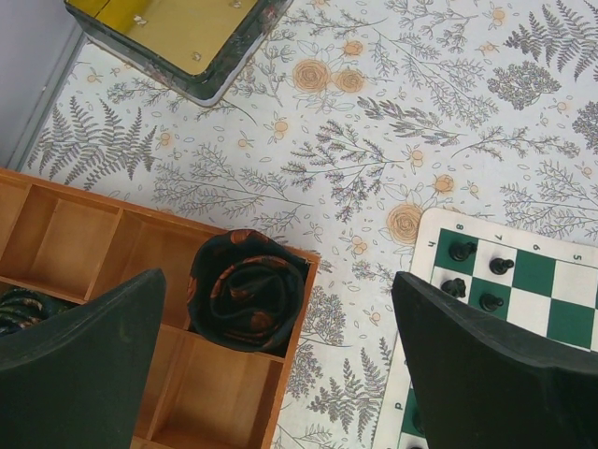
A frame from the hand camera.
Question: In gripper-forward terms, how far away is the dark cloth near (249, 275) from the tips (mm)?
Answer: ~95 millimetres

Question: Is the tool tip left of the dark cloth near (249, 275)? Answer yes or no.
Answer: no

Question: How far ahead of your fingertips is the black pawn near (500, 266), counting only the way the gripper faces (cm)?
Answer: ~12.7 centimetres

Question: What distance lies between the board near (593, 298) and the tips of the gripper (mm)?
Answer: ~361 millimetres

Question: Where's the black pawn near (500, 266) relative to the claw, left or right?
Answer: right

